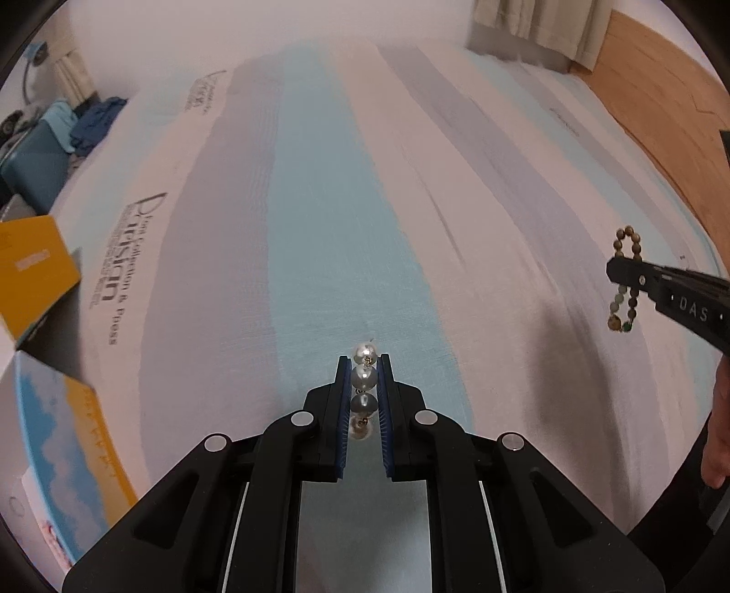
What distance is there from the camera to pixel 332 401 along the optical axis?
0.09 m

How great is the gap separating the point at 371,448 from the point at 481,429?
9.0cm

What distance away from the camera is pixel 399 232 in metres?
0.29

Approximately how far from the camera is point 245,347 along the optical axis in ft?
0.74

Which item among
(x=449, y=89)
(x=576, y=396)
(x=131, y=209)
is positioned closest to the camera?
(x=576, y=396)

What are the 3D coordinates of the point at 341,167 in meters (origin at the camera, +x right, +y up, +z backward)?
(-0.029, 0.180, -0.351)

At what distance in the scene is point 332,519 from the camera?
162 millimetres

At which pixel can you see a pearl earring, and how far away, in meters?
(365,377), 0.109 meters

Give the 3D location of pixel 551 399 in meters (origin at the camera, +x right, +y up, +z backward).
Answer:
(0.174, -0.091, -0.204)

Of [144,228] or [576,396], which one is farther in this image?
[144,228]

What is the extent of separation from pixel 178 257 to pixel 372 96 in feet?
1.62

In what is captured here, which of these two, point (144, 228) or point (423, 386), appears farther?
point (144, 228)

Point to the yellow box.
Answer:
(32, 269)

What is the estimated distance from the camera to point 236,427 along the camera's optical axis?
19.2 centimetres

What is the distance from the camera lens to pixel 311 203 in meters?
0.31

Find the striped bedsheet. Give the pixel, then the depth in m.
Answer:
(319, 237), 0.286 m

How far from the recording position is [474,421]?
19.9cm

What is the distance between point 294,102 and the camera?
0.47m

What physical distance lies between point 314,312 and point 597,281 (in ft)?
1.14

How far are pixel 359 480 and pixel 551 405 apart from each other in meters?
0.18
